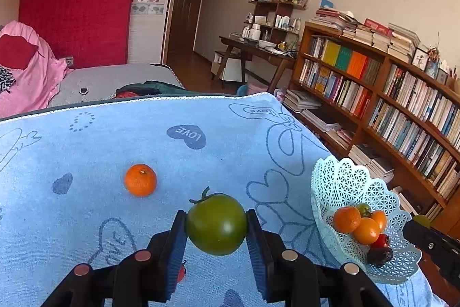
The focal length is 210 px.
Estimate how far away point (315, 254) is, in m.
0.217
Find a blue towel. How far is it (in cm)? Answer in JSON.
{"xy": [37, 198], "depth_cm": 19.4}
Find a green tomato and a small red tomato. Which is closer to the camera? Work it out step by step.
Green tomato: pixel (217, 219), depth ≈ 10.6 cm
Small red tomato: pixel (383, 241), depth ≈ 21.0 cm
Compare the depths: 10.6 < 21.0
Closer to the camera: green tomato
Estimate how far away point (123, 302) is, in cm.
5.2
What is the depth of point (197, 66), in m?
3.689
